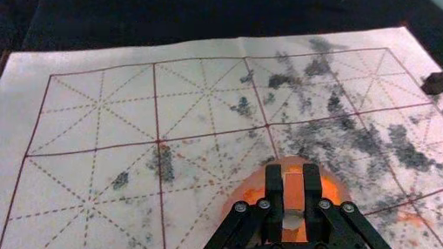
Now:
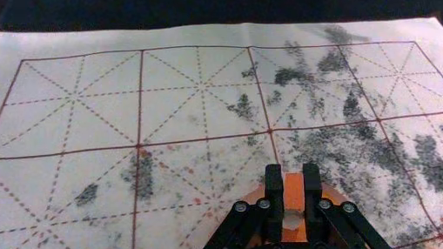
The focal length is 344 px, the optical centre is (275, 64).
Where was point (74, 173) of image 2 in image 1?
[107, 164]
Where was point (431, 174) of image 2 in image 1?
[402, 155]
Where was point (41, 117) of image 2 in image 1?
[74, 121]
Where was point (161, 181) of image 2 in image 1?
[180, 168]
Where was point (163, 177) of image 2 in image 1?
[181, 164]
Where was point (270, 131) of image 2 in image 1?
[267, 126]
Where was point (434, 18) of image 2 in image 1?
[403, 27]
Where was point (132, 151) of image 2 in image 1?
[154, 146]
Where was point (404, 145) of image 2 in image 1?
[379, 133]
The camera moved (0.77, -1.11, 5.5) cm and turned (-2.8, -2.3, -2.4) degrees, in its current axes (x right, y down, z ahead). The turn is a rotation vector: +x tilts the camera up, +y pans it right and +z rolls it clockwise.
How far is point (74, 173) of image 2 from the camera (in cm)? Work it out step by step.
In image 1: (107, 164)
Lens distortion: small
With the camera's turn undone = (107, 164) rotated by (2.8, 2.3, 2.4) degrees = (122, 138)
Parallax in x = 122 − 74 = 48 px
Pixels from centre = 122 − 275 = -153 px
Depth = (focal length × move right − pixels from centre × move ahead) / parallax = (344 × 0.77 − (-153) × 5.5) / 48 = (264.88 − (-841.5)) / 48 = 1106.38 / 48 = 23.0 cm
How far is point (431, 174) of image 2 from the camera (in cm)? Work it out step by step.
In image 1: (402, 155)
Lens distortion: small
With the camera's turn undone = (402, 155) rotated by (2.8, 2.3, 2.4) degrees = (413, 144)
Parallax in y = 144 − 174 = -30 px
Pixels from centre = 144 − 64 = 80 px
Depth = (focal length × move down − pixels from centre × move ahead) / parallax = (344 × (-1.11) − 80 × 5.5) / (-30) = (-381.84 − 440) / (-30) = -821.84 / (-30) = 27.4 cm
